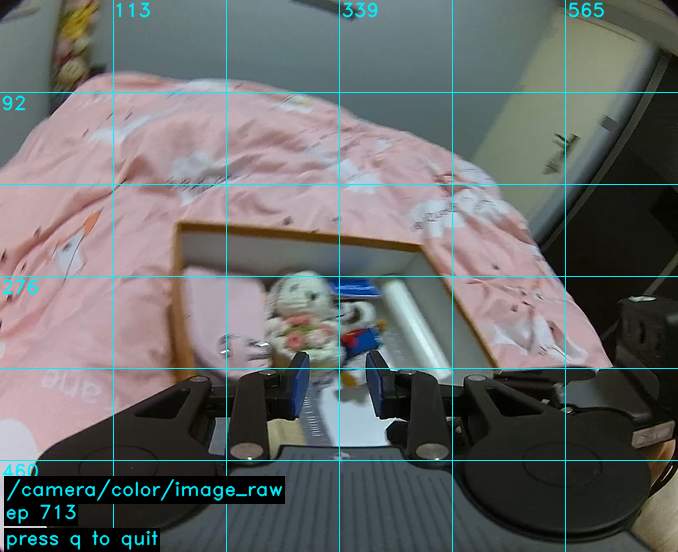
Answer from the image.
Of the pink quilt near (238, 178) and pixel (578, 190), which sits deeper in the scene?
pixel (578, 190)
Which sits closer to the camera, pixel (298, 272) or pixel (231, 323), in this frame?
pixel (231, 323)
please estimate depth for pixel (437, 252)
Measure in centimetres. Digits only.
62.2
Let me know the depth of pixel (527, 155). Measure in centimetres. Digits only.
201.4
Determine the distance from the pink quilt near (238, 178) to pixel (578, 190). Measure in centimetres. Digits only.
227.1
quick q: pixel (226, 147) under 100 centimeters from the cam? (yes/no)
Yes.
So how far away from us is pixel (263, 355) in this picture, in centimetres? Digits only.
25.8
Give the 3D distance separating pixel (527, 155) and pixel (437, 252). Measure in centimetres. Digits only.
210.4
